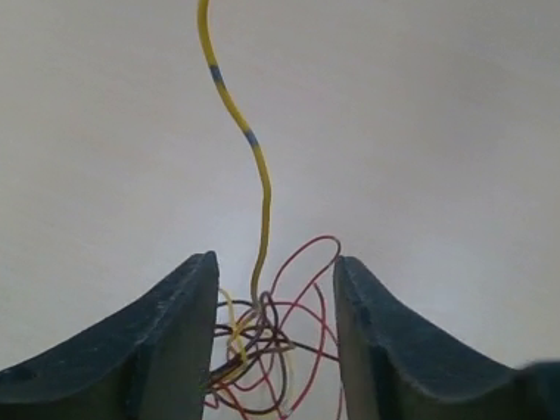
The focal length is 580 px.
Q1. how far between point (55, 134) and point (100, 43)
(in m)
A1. around 0.080 m

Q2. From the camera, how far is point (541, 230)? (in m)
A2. around 0.376 m

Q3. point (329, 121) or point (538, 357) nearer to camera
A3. point (538, 357)

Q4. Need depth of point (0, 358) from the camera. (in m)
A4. around 0.282 m

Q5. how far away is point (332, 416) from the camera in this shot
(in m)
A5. around 0.295 m

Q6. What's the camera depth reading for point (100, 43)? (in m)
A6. around 0.391 m

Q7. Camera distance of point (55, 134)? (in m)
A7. around 0.349 m

